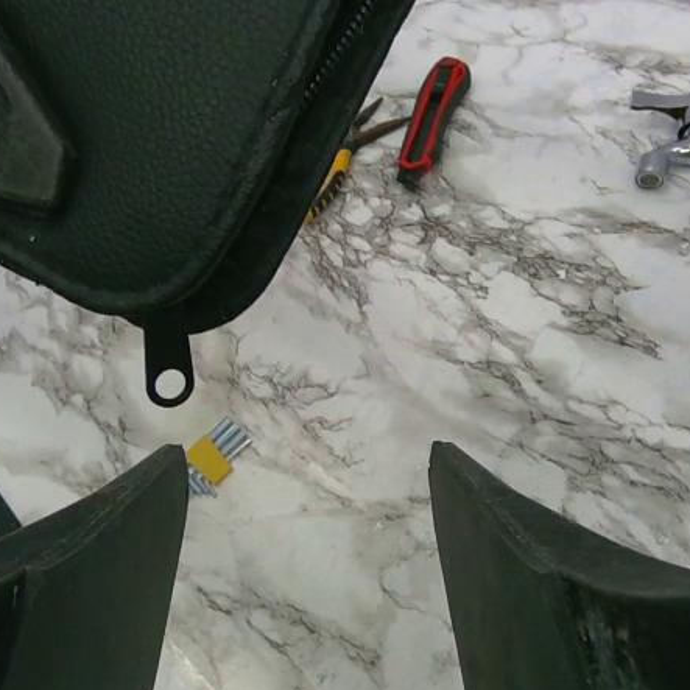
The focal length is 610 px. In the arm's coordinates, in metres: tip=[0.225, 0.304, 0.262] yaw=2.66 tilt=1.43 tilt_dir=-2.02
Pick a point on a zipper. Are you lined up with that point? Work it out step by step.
Zipper: at (352, 31)
Spot straight below the gripper: (415, 628)
Gap right in the picture ≈ 0.027 m (measured parallel to the ground, though from here the point appears left of the landing spot)
Gap up in the picture ≈ 0.047 m
Picture right, in the arm's axes = (cos(yaw), sin(yaw)) = (cos(2.66), sin(2.66)) = (-0.886, 0.463)
Picture up, in the arm's axes = (-sin(yaw), cos(yaw)) = (-0.463, -0.886)
Move = gap right × picture right + gap up × picture up = 0.027 × (-0.886, 0.463) + 0.047 × (-0.463, -0.886) = (-0.046, -0.029) m
New position = tip + move = (0.225, 0.304) + (-0.046, -0.029) = (0.179, 0.275) m
Length of the move = √((-0.046)² + (-0.029)²) = 0.054 m
Lined up (within 0.02 m)? 0.054 ≥ 0.02, so no
